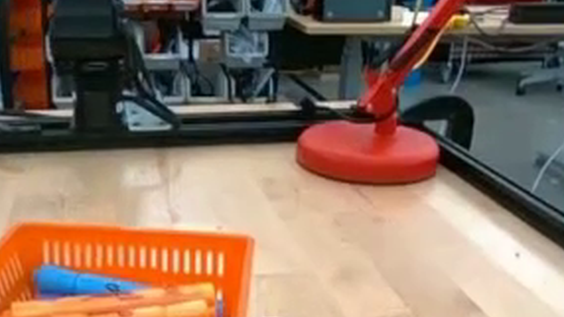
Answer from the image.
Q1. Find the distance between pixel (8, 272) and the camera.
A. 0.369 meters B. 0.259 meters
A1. A.

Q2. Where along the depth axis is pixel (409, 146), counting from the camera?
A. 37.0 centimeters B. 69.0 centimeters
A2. B.

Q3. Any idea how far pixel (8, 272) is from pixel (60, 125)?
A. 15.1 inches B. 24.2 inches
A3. A.

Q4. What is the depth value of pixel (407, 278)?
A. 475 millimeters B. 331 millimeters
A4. A.

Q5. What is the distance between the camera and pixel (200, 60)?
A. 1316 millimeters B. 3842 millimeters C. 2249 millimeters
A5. C.

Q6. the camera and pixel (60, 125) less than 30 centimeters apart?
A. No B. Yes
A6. A.

